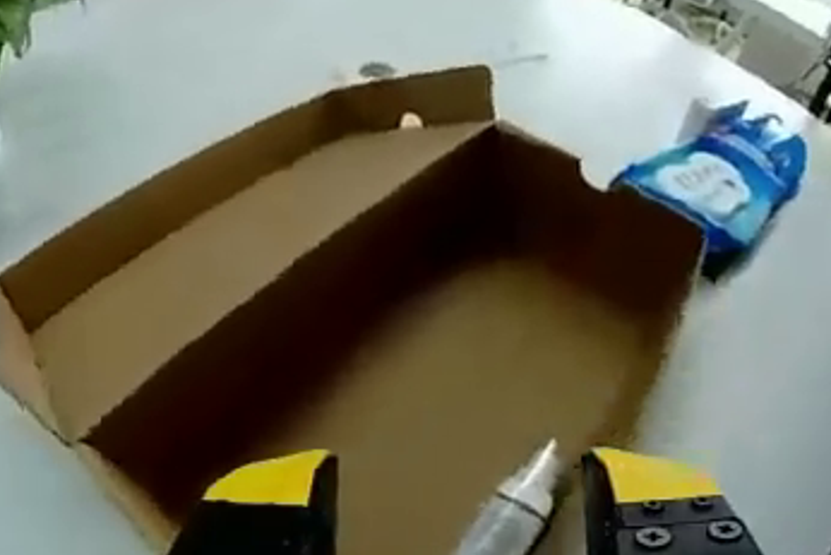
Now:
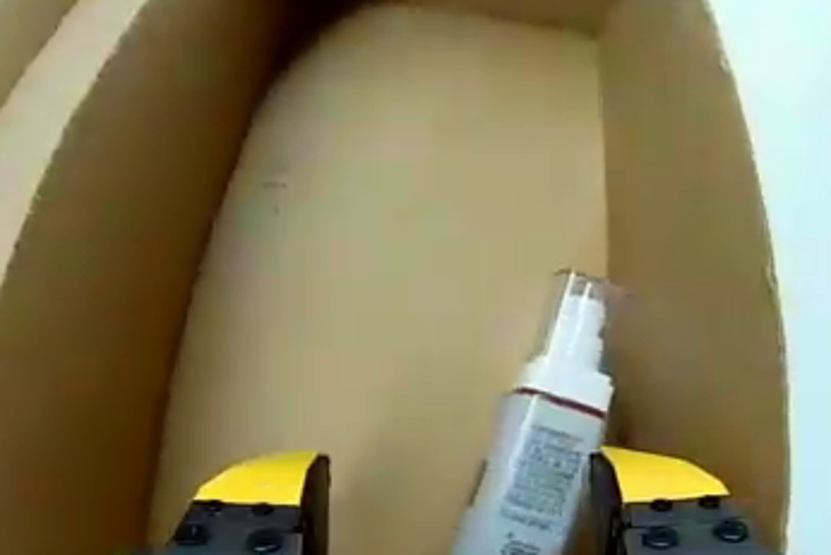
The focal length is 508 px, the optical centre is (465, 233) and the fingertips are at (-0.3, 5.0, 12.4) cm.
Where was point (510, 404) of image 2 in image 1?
[490, 502]
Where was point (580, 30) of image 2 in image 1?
[639, 311]
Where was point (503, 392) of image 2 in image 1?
[489, 494]
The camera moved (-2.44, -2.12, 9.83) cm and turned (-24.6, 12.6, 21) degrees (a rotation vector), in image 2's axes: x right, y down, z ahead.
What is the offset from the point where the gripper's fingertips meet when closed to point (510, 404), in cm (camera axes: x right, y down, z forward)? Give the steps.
Match in image 1: (490, 502)
Lens distortion: too large to triangulate
Estimated depth ≈ 12.6 cm
Right of the camera ≈ 1.2 cm
Down from the camera ≈ 4.4 cm
Offset = (right, down, depth) − fingertips = (1.2, 4.4, 12.6) − (-0.3, 5.0, 12.4) = (1.5, -0.6, 0.2) cm
Is that point where the fingertips would close? yes
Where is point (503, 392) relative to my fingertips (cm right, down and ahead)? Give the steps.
Match in image 1: (489, 494)
Lens distortion: too large to triangulate
Estimated depth ≈ 16.1 cm
Right of the camera ≈ 1.2 cm
Down from the camera ≈ 5.2 cm
Offset = (right, down, depth) − fingertips = (1.2, 5.2, 16.1) − (-0.3, 5.0, 12.4) = (1.5, 0.2, 3.7) cm
Is that point where the fingertips would close? no
